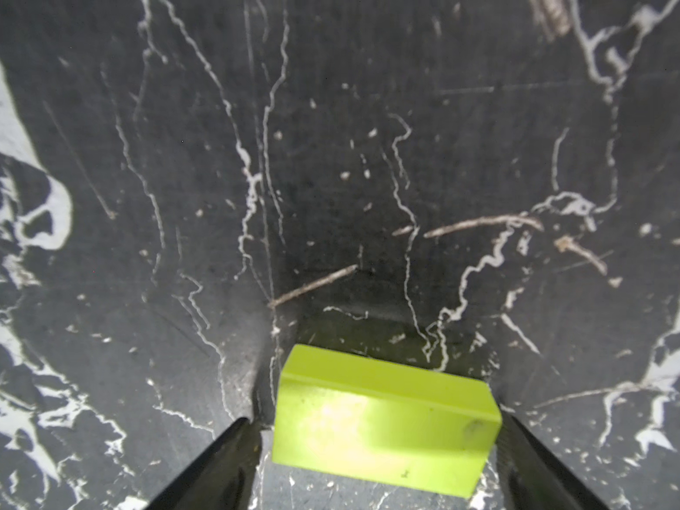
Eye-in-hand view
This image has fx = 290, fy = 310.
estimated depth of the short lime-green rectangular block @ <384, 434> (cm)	7.8
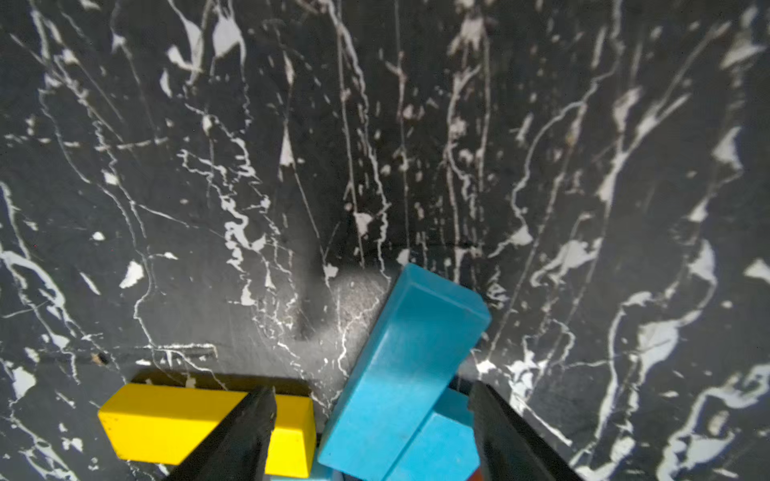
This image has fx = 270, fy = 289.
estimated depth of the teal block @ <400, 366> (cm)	9.5
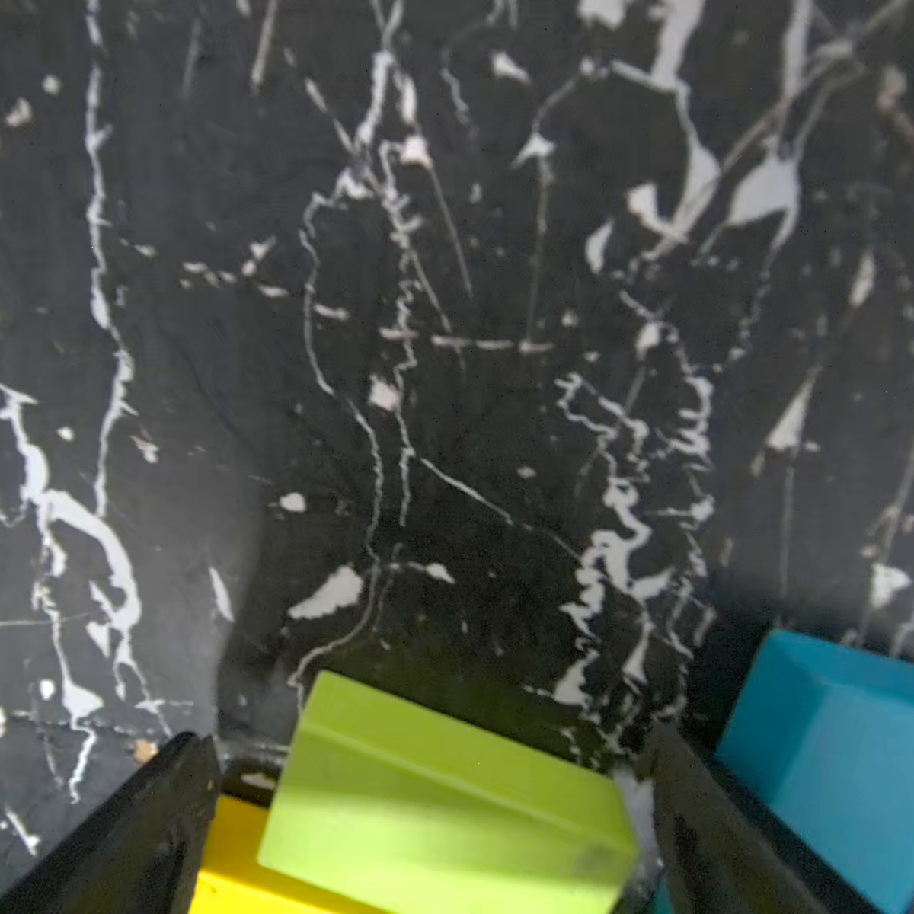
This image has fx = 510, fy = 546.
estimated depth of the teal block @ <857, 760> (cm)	7.4
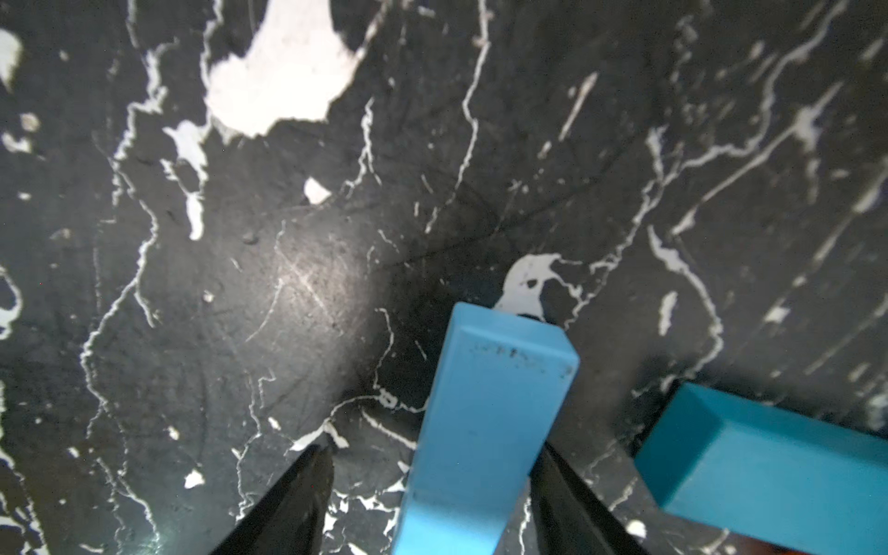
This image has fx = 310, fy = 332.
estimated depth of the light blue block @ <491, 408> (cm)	7.2
